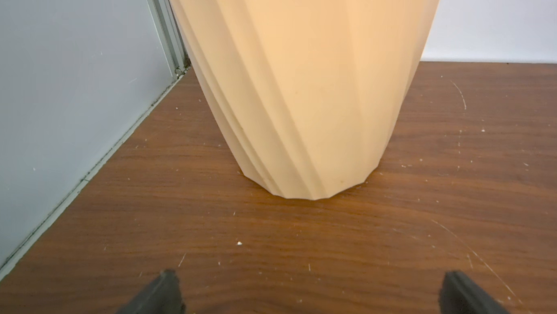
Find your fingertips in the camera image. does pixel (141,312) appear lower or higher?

lower

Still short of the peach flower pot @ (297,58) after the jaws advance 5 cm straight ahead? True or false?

true

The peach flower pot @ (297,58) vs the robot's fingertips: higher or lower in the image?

higher

